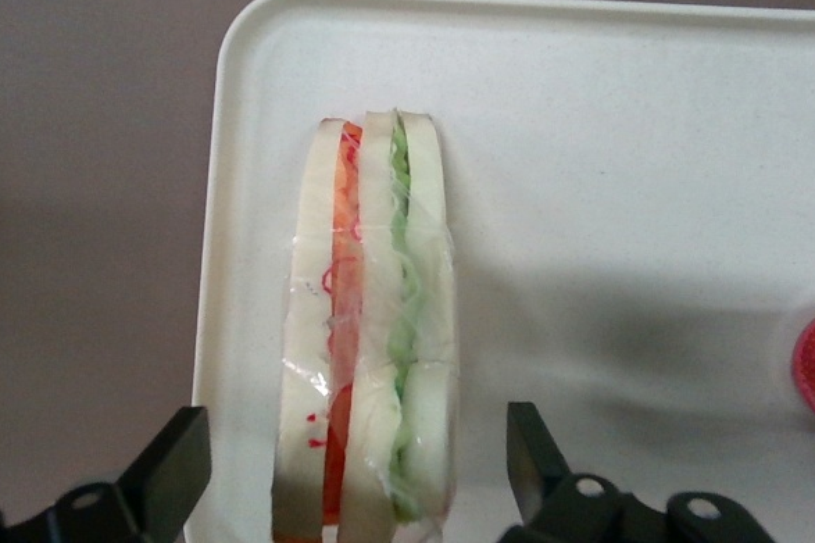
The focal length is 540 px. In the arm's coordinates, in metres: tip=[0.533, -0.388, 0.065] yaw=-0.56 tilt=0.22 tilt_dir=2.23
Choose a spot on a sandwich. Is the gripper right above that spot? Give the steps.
Sandwich: pixel (370, 347)
Where the gripper would land: (354, 390)
Gap right in the image ~ 0.009 m
Gap up in the image ~ 0.019 m
Image right, in the arm's axes = (cos(yaw), sin(yaw)) = (cos(-0.56), sin(-0.56)) = (0.847, -0.531)
Image up, in the arm's axes = (-sin(yaw), cos(yaw)) = (0.531, 0.847)
Move = gap right * image right + gap up * image up = 0.009 * (0.847, -0.531) + 0.019 * (0.531, 0.847) = (0.018, 0.011) m
Goal = tip + move = (0.533, -0.388) + (0.018, 0.011) = (0.551, -0.377) m
Length of the move = sqrt(0.018**2 + 0.011**2) = 0.021 m
Lined up (within 0.02 m)? 0.021 >= 0.02, so no
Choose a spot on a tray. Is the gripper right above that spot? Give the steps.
Tray: pixel (667, 127)
Where the gripper would land: (354, 390)
Gap right in the image ~ 0.103 m
Gap up in the image ~ 0.080 m
Image right, in the arm's axes = (cos(yaw), sin(yaw)) = (cos(-0.56), sin(-0.56)) = (0.847, -0.531)
Image up, in the arm's axes = (-sin(yaw), cos(yaw)) = (0.531, 0.847)
Move = gap right * image right + gap up * image up = 0.103 * (0.847, -0.531) + 0.080 * (0.531, 0.847) = (0.130, 0.013) m
Goal = tip + move = (0.533, -0.388) + (0.130, 0.013) = (0.663, -0.375) m
Length of the move = sqrt(0.130**2 + 0.013**2) = 0.131 m
Lined up (within 0.02 m)? 0.131 >= 0.02, so no
